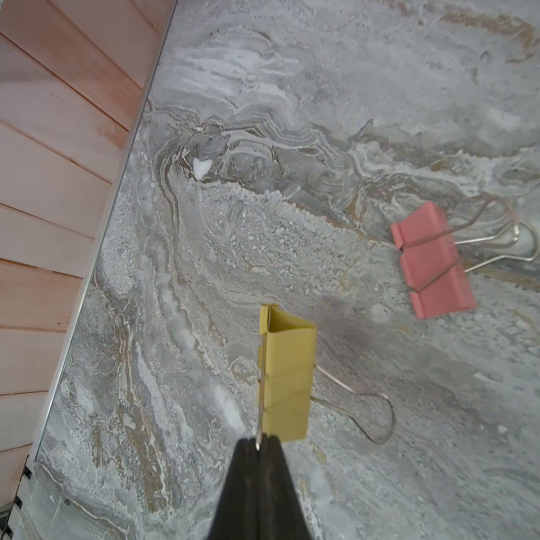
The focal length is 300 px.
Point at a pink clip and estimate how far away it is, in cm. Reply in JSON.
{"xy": [440, 291], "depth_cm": 14.5}
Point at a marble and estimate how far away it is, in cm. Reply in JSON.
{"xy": [323, 115], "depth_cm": 20.7}
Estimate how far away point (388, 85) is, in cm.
19.0
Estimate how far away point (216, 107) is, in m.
0.257
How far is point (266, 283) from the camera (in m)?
0.205
